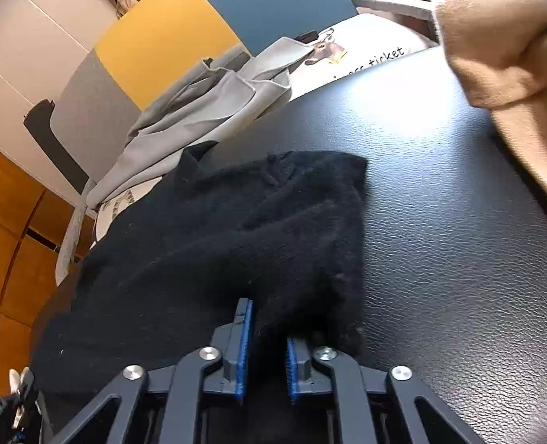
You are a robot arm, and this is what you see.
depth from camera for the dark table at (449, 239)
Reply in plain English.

The distance between the camera and the dark table at (449, 239) comes out to 109 mm.

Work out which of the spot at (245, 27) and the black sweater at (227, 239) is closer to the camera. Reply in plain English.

Out of the spot at (245, 27) and the black sweater at (227, 239), closest to the camera is the black sweater at (227, 239).

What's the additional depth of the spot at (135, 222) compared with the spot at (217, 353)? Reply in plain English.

The spot at (135, 222) sits deeper in the scene than the spot at (217, 353), by 184 mm.

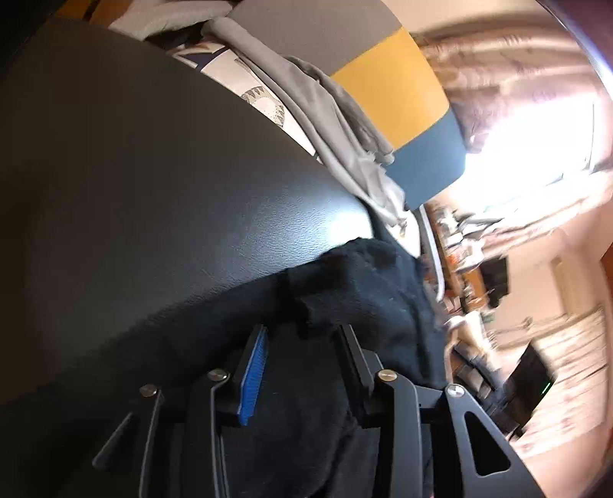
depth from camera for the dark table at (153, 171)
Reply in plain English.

The distance between the camera and the dark table at (153, 171) comes out to 113 mm.

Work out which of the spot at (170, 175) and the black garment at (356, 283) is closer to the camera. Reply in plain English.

Out of the spot at (170, 175) and the black garment at (356, 283), closest to the camera is the spot at (170, 175).

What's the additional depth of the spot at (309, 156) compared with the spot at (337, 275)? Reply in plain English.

The spot at (309, 156) sits deeper in the scene than the spot at (337, 275), by 83 mm.

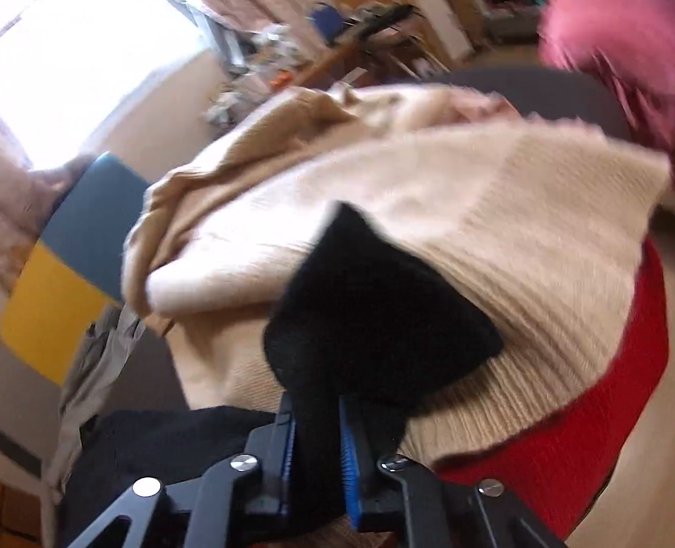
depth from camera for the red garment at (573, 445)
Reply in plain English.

The distance between the camera and the red garment at (573, 445) comes out to 93 mm.

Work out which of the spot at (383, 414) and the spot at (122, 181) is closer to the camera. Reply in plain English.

Out of the spot at (383, 414) and the spot at (122, 181), closest to the camera is the spot at (383, 414).

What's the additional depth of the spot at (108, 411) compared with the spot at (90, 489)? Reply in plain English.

The spot at (108, 411) sits deeper in the scene than the spot at (90, 489), by 119 mm.

